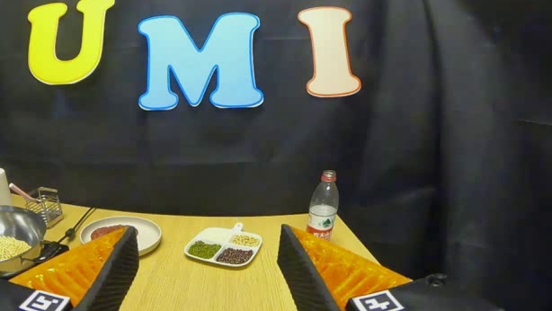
Operator: How far does the camera sit from pixel 108,194? Round it. Reply in plain English.
Robot: Along the camera's viewing axis, pixel 108,194 is 30 inches out.
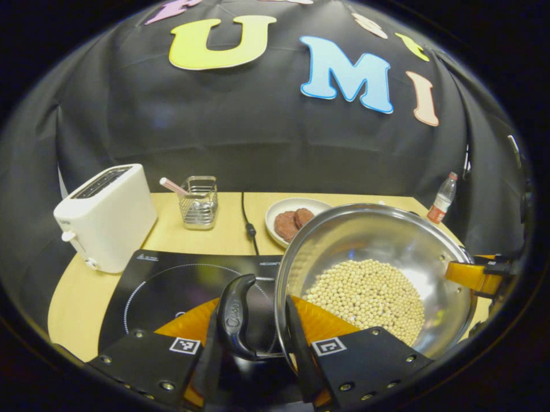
Operator: How far does the camera sit from pixel 205,188? Round it. Reply in plain English.
Robot: Along the camera's viewing axis, pixel 205,188 is 18 inches out.
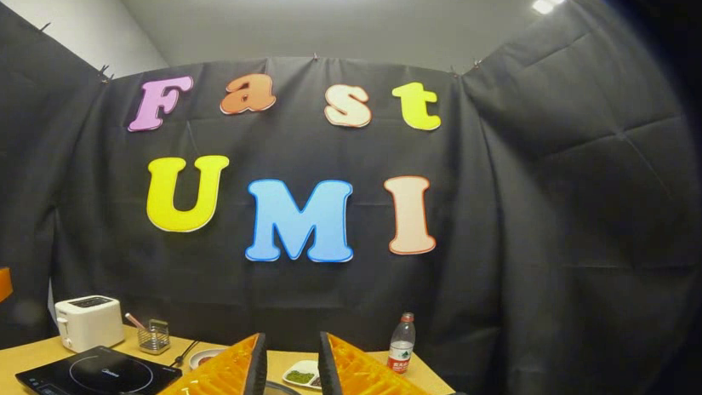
Operator: How far does the camera sit from pixel 448,352? Round it. Reply in plain English.
Robot: Along the camera's viewing axis, pixel 448,352 is 33 inches out.
